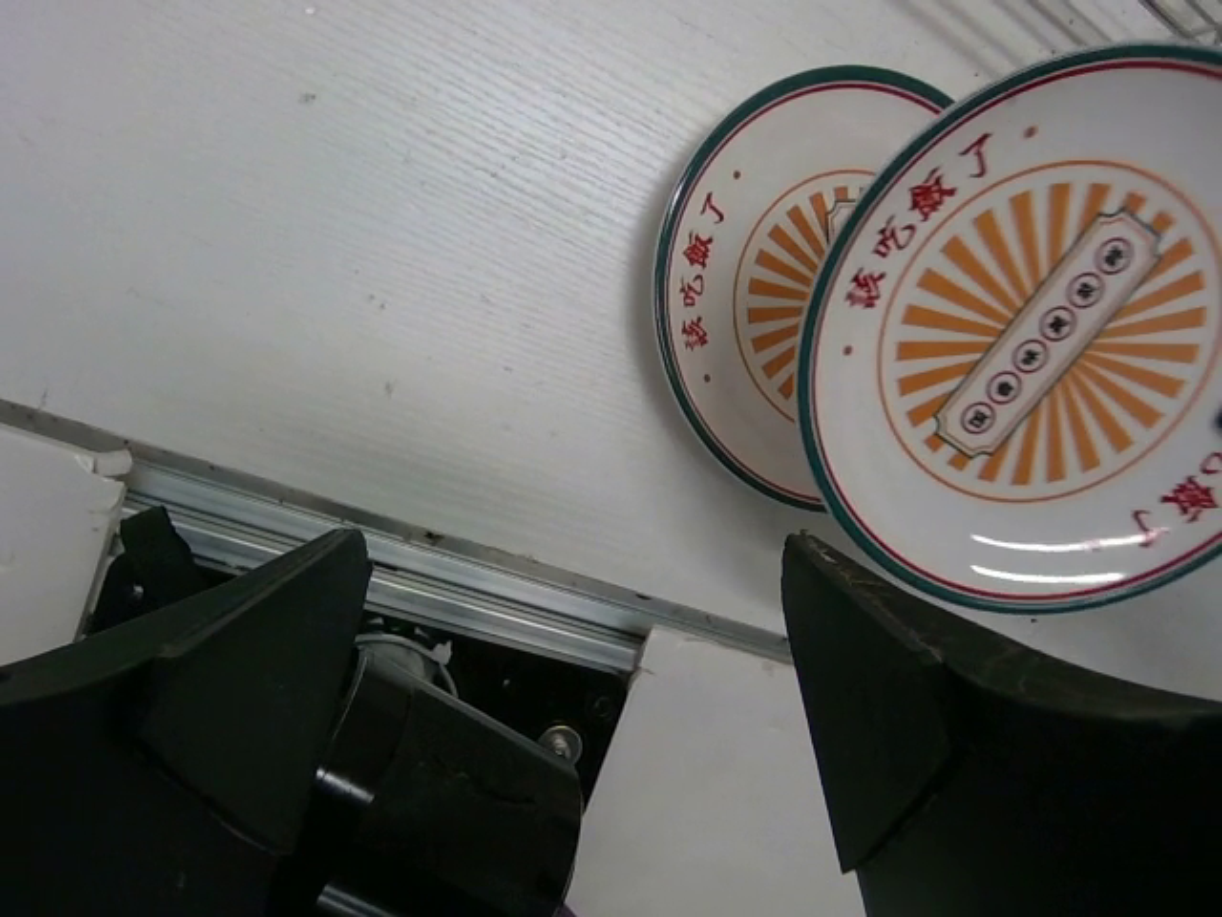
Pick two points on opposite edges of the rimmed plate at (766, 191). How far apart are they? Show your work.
True size ≈ 16.0 cm
Opposite edges: (714, 454), (836, 68)
Apparent size = √((836 − 714)² + (454 − 68)²) = 405 px
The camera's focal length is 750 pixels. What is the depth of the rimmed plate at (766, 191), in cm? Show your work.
Distance from the camera = focal length × true size / apparent size = 750 × 16.0 / 405 = 29.6 cm
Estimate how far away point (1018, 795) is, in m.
0.065
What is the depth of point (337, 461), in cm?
27.8
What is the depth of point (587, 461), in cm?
30.2
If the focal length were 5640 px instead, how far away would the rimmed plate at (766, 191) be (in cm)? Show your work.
Distance from the camera = focal length × true size / apparent size = 5640 × 16.0 / 405 = 222.8 cm
